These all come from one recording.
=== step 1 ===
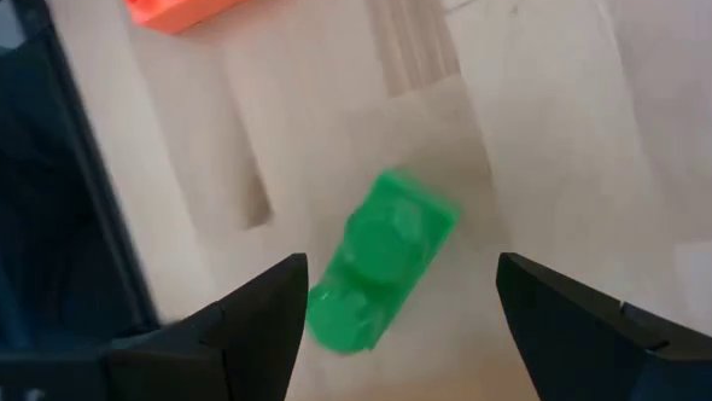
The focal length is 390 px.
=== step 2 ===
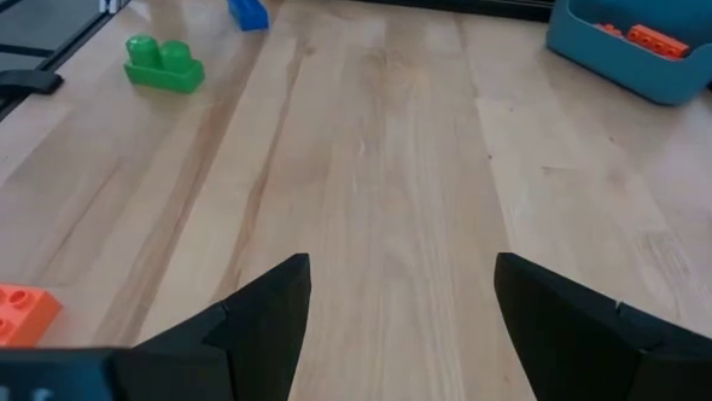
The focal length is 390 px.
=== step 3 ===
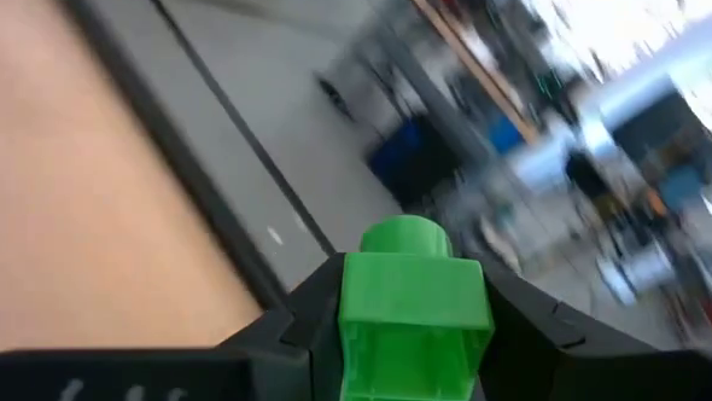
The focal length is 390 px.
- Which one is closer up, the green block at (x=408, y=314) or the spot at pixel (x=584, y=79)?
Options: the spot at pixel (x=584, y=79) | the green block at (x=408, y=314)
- the green block at (x=408, y=314)
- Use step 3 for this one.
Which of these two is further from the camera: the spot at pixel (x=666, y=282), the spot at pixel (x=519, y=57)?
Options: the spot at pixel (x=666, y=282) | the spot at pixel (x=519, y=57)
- the spot at pixel (x=666, y=282)
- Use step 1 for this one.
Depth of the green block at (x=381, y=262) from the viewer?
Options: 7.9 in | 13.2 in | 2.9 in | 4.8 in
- 4.8 in
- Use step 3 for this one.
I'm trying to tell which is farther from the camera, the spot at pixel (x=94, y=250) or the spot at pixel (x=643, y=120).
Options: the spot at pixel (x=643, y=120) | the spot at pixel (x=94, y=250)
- the spot at pixel (x=643, y=120)
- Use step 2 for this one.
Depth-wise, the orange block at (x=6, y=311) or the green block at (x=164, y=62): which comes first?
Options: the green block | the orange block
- the orange block
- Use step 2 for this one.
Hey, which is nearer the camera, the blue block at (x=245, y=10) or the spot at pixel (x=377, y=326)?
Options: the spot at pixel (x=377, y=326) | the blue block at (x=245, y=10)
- the spot at pixel (x=377, y=326)
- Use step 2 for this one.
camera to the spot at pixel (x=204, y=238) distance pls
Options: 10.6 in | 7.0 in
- 10.6 in
